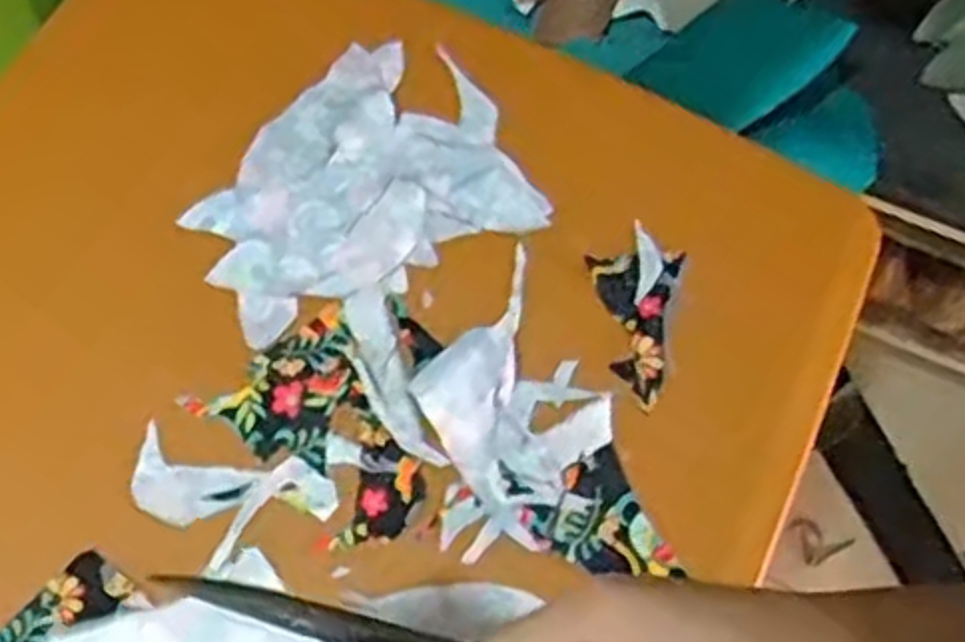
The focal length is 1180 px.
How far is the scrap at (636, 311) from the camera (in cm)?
60.2
